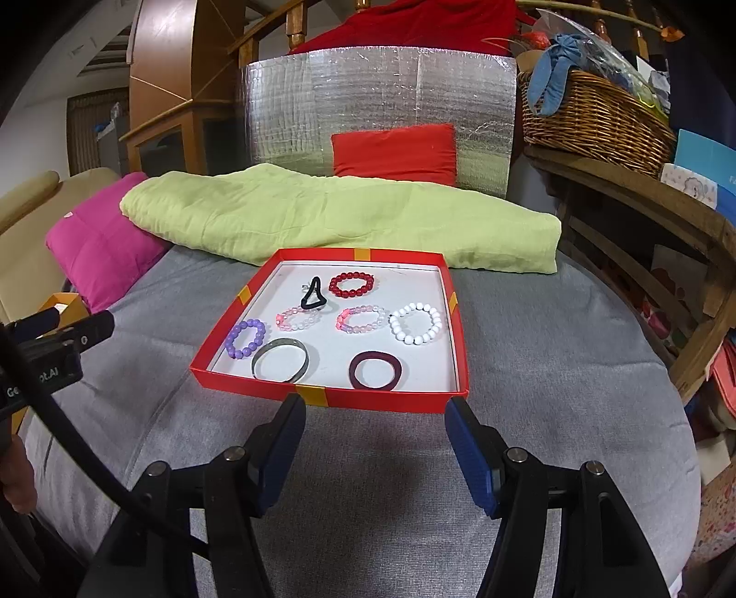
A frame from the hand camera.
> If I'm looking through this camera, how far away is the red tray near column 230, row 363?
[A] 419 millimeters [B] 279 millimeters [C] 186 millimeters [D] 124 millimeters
[B]
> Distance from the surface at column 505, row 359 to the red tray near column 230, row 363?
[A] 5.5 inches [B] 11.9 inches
[B]
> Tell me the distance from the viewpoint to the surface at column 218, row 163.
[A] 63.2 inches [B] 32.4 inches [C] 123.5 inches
[B]
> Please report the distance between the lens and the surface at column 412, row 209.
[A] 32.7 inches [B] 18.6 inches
[B]
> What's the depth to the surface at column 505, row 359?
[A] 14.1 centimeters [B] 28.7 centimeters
[B]
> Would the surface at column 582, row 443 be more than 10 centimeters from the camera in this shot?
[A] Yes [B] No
[A]
